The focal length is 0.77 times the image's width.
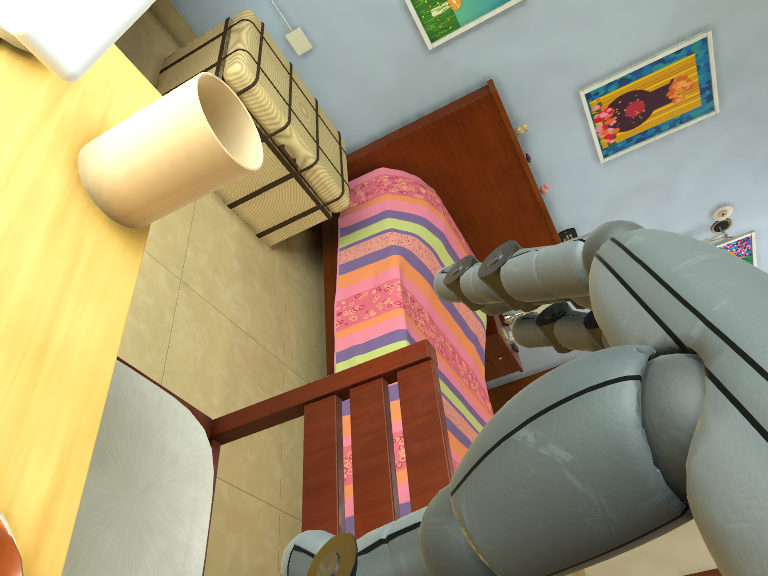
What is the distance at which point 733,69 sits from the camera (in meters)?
3.006

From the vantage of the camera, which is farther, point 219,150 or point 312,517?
point 312,517

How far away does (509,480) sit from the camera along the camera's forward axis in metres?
0.082

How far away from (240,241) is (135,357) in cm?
89.9

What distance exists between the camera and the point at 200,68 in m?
2.224

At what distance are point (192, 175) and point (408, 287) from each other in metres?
2.095

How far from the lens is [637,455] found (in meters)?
0.072

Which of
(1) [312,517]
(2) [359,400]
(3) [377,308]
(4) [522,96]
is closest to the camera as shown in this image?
(1) [312,517]

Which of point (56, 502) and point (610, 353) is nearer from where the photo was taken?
point (610, 353)

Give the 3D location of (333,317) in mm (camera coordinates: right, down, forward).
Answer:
(-223, 130, 2628)

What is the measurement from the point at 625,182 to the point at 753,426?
3.761 m

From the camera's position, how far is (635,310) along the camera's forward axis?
0.296 ft

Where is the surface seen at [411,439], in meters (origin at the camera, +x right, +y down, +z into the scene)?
(0.041, 0.225, 0.884)

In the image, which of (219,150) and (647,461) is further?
(219,150)

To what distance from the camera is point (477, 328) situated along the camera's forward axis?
3287mm

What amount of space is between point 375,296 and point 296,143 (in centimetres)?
71.3

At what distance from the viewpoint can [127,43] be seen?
7.482 feet

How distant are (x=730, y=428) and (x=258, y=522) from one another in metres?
2.035

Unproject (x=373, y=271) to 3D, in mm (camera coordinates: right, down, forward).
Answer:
(-47, -74, 2661)

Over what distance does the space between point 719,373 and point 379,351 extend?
2307mm

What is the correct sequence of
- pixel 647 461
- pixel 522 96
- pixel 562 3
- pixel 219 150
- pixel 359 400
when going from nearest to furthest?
pixel 647 461
pixel 219 150
pixel 359 400
pixel 562 3
pixel 522 96

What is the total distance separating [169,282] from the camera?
196.1 cm

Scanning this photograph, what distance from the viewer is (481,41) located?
2.778m
